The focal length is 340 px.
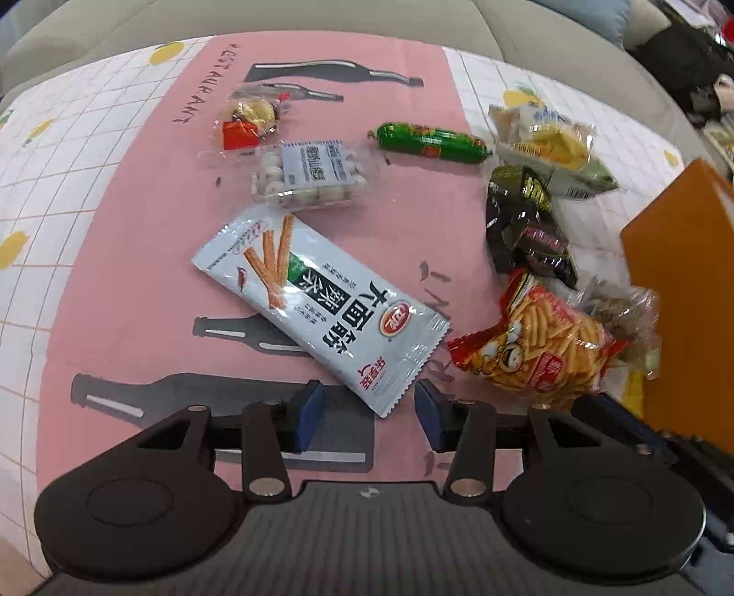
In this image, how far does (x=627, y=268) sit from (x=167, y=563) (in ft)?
1.080

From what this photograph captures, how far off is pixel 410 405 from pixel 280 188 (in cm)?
14.2

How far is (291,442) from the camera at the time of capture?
9.5cm

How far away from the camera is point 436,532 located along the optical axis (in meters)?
0.050

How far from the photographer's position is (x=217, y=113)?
23.3 cm

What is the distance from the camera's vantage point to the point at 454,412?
10.6cm

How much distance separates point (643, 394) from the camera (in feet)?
0.622

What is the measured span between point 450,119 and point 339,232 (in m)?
0.162

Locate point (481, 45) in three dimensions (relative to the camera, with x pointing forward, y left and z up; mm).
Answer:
(376, -164, 388)

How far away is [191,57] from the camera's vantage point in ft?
0.892

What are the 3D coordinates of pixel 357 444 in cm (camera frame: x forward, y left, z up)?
(15.9, 0.6, -6.7)

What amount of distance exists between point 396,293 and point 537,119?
0.171m

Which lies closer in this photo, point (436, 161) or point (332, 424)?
point (332, 424)

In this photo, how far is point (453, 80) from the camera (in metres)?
0.296

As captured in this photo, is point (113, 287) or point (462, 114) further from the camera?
point (462, 114)

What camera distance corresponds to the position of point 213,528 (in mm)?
46

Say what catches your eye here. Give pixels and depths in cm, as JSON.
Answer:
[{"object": "dark crumpled bag", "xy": [527, 224], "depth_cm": 19.1}, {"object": "pale chip bag", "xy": [550, 146], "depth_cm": 20.4}, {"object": "green sausage", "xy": [431, 142], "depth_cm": 22.2}, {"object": "white snack packet", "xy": [316, 307], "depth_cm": 17.2}]

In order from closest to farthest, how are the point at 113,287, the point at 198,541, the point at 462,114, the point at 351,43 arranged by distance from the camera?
the point at 198,541 → the point at 113,287 → the point at 462,114 → the point at 351,43
